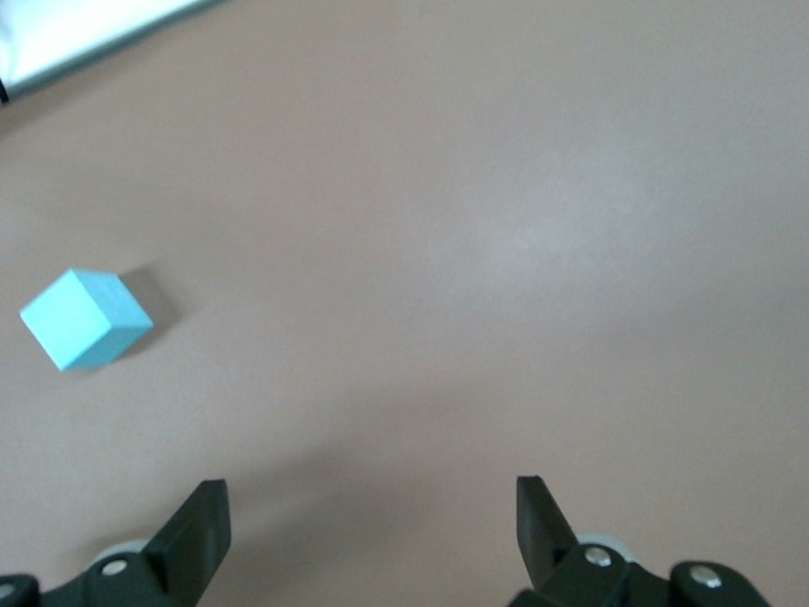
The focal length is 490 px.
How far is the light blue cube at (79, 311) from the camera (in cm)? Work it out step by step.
Physical size ~ 8.3 cm
Opposite edges: (56, 280), (115, 358)
Apparent size = sqrt((115 - 56)**2 + (358 - 280)**2) = 98 px
Depth = focal length * physical size / apparent size = 490 * 8.3 / 98 = 41.5 cm
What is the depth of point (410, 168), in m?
0.436
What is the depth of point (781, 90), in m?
0.412
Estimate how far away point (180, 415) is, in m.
0.445
